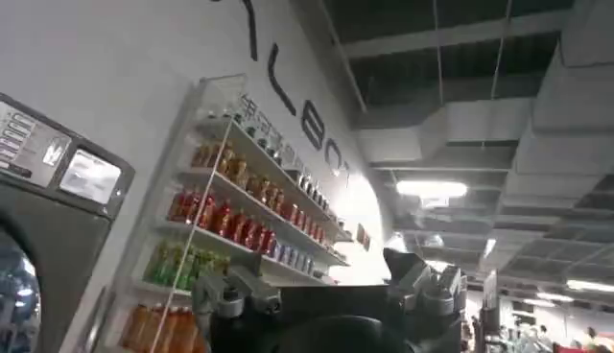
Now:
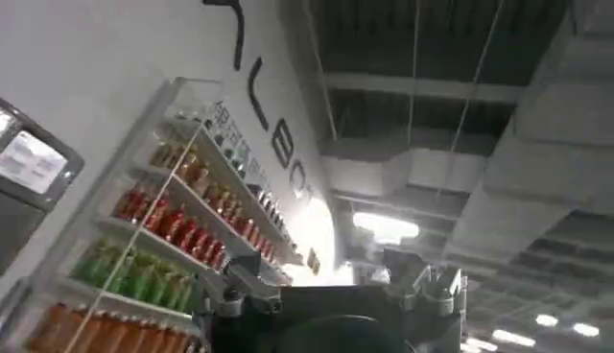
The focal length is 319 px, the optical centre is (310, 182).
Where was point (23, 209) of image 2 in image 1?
[93, 220]
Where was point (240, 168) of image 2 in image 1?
[276, 156]
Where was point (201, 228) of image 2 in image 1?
[250, 219]
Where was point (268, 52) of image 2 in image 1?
[282, 37]
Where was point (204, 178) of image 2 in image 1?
[244, 171]
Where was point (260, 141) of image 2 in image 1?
[290, 126]
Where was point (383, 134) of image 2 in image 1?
[413, 96]
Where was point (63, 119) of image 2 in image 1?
[109, 138]
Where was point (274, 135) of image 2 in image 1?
[303, 118]
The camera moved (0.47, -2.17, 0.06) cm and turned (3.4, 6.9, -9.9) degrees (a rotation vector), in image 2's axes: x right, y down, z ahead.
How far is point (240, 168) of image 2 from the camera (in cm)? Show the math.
Same point in image 1: (276, 156)
Lens distortion: small
Without the rotation = (276, 156) rotated by (-3.4, -6.9, 9.9) degrees = (240, 166)
Shift in y = 166 - 168 = -2 px, too small to triangulate
Depth: about 233.1 cm
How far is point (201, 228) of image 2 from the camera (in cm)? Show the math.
Same point in image 1: (250, 219)
Lens distortion: small
Without the rotation = (250, 219) rotated by (-3.4, -6.9, 9.9) degrees = (201, 225)
Shift in y = 225 - 228 = -3 px, too small to triangulate
Depth: about 218.1 cm
